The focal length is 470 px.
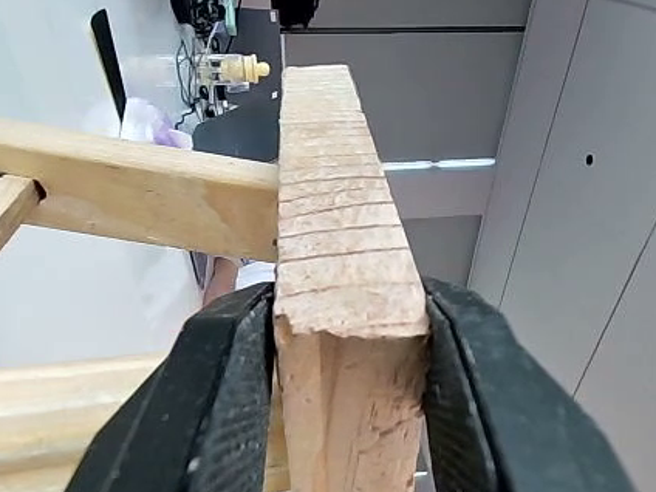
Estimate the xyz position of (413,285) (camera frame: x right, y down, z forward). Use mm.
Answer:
(17, 8, 92)

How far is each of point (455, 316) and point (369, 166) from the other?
0.07m

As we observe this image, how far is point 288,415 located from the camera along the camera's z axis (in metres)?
0.09

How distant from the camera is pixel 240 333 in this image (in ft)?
0.25

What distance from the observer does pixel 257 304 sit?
89 millimetres

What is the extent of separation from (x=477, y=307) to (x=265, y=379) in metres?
0.04

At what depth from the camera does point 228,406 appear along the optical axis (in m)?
0.07

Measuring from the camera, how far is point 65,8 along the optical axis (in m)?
0.48

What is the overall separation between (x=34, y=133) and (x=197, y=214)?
0.193 ft

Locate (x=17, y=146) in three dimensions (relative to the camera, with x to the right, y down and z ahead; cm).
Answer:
(-9.8, -3.1, 15.1)

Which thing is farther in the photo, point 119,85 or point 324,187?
point 119,85

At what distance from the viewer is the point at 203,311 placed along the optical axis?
83 millimetres

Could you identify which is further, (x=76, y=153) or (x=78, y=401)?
(x=76, y=153)

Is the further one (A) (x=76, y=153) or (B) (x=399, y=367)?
(A) (x=76, y=153)

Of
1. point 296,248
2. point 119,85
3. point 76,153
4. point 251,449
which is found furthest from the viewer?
point 119,85

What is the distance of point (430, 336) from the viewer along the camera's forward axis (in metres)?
0.08

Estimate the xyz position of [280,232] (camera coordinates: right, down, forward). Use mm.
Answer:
(-11, -3, 106)

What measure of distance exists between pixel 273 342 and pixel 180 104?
99.3cm

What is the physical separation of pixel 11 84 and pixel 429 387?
16.54 inches

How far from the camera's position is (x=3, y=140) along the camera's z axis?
5.98 inches

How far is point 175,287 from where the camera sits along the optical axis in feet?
2.79

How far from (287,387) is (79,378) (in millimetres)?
46

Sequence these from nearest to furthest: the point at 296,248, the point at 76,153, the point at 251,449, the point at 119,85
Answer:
1. the point at 251,449
2. the point at 296,248
3. the point at 76,153
4. the point at 119,85
